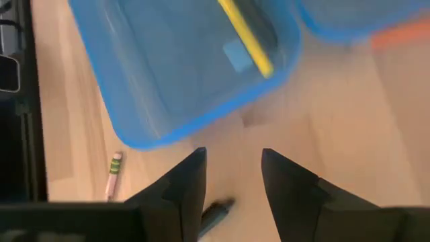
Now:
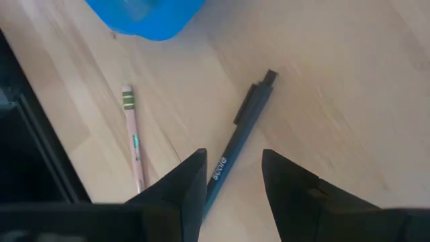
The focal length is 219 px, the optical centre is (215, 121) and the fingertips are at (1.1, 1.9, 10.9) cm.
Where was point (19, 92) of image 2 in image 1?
[28, 111]
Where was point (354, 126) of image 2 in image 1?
out of view
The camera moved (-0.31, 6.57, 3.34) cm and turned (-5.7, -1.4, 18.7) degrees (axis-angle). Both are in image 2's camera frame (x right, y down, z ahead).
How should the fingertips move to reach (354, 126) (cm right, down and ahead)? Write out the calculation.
Match in image 1: out of view, so can't triangulate
Depth by eye ~ 12.3 cm
Right of the camera = (x - centre x) * depth / focal length = (354 - 215) * 12.3 / 219 = 7.8 cm
Down from the camera = (y - centre y) * depth / focal length = (126 - 121) * 12.3 / 219 = 0.3 cm
Offset = (right, down, depth) - fingertips = (7.8, 0.3, 12.3) - (1.1, 1.9, 10.9) = (6.7, -1.6, 1.4) cm
Between the fingers? no
